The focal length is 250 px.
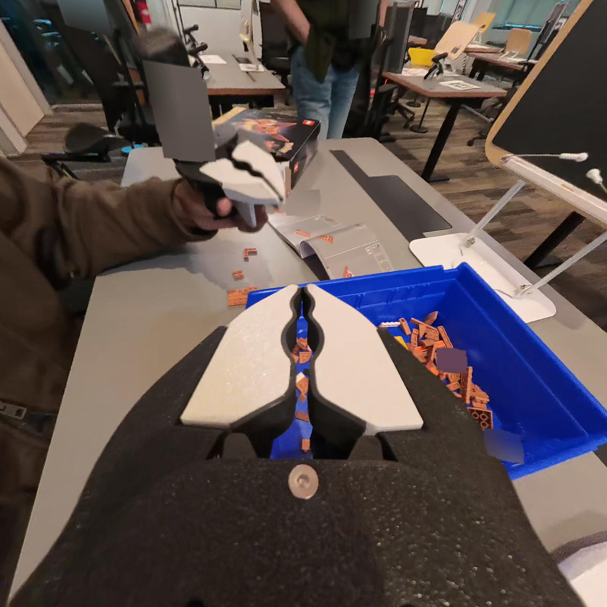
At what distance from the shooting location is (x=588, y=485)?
0.269 meters

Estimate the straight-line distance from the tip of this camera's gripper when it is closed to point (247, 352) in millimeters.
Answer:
67

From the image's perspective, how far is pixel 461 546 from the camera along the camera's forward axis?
0.139ft

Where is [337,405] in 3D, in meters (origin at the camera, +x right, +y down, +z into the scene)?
(0.009, 0.027, 0.068)

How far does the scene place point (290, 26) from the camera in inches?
46.91

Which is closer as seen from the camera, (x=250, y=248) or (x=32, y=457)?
(x=32, y=457)

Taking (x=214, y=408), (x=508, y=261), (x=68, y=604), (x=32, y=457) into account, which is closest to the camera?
(x=68, y=604)

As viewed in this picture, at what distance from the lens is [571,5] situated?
3473 mm

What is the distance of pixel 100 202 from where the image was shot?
363 millimetres

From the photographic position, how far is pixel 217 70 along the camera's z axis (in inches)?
69.38

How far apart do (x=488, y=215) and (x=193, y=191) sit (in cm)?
49.4

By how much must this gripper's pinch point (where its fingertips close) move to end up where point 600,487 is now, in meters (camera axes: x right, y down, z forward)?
(0.314, 0.202, 0.124)

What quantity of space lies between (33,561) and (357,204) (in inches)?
27.13

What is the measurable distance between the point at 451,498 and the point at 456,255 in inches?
21.22

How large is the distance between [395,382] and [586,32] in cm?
56.9

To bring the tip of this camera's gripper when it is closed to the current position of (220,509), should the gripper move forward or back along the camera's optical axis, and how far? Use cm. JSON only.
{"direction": "back", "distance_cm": 9.9}

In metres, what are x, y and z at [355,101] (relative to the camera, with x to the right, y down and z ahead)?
(0.408, -1.594, 2.011)

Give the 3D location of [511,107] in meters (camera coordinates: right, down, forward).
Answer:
(0.334, -0.316, 0.409)

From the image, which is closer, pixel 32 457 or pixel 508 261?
pixel 32 457

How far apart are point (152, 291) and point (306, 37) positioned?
148.4cm

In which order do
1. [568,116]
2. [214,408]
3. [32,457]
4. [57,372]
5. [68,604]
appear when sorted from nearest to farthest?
1. [68,604]
2. [214,408]
3. [32,457]
4. [57,372]
5. [568,116]

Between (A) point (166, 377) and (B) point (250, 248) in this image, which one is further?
(B) point (250, 248)

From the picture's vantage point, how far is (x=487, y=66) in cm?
355.1

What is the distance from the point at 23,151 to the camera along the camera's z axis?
2.451 metres

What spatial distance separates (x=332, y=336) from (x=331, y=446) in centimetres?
23.1

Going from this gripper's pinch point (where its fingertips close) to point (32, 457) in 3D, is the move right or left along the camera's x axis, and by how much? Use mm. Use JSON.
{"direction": "left", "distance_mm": 272}

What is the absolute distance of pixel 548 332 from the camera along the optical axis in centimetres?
39.6
